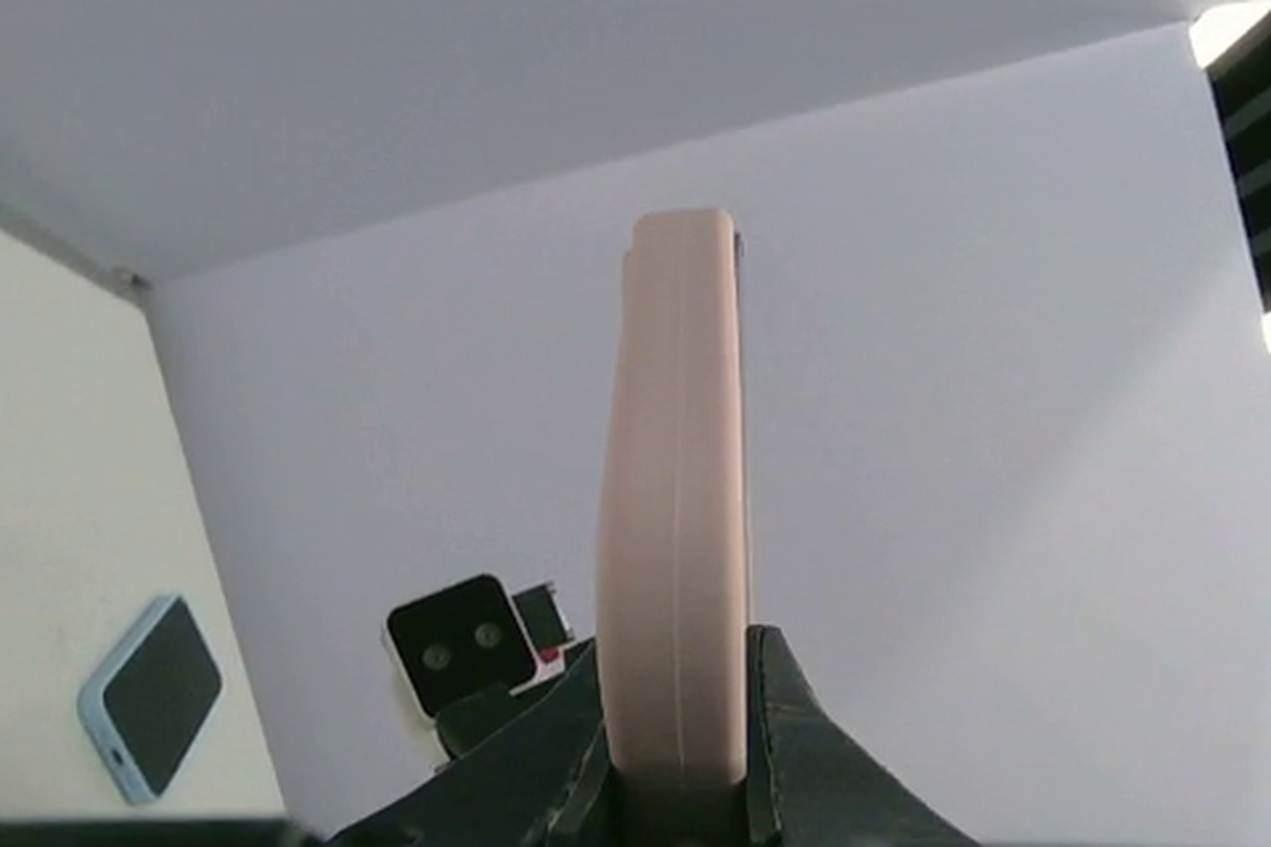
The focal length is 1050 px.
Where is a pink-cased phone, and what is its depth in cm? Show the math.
Pixel: (671, 522)
Edges: (602, 679), (743, 677)
Span in pixels = √((743 - 602)² + (679 - 677)²) = 141 px
True span ≈ 1.2 cm
Distance from the camera = focal length × true span / span in pixels = 1050 × 1.2 / 141 = 8.9 cm
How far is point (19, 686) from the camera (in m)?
0.492
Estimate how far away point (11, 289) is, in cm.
59.4
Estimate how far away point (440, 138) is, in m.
0.732
